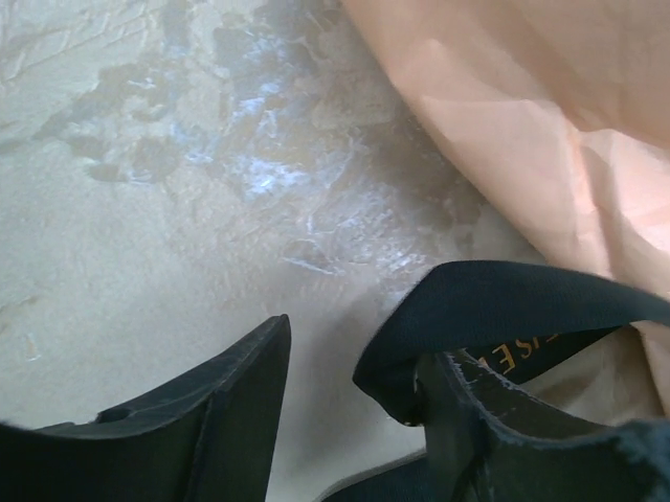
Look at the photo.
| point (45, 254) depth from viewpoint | 0.175 m. |
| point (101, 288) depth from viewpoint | 0.175 m. |
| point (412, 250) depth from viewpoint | 0.184 m. |
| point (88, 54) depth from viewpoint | 0.187 m. |
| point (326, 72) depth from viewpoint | 0.193 m. |
